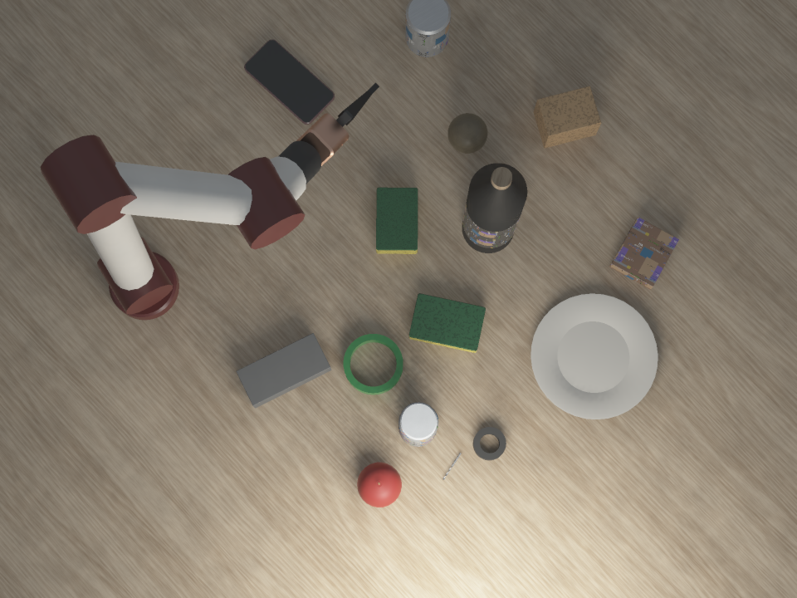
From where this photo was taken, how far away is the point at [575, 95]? 2.27 m
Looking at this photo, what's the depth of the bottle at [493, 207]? 2.04 m
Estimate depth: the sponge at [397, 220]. 2.26 m
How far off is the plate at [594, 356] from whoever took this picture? 2.25 m
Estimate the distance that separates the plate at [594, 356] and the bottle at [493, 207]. 0.36 m
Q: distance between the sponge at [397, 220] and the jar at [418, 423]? 0.35 m
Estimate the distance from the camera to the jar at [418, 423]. 2.12 m
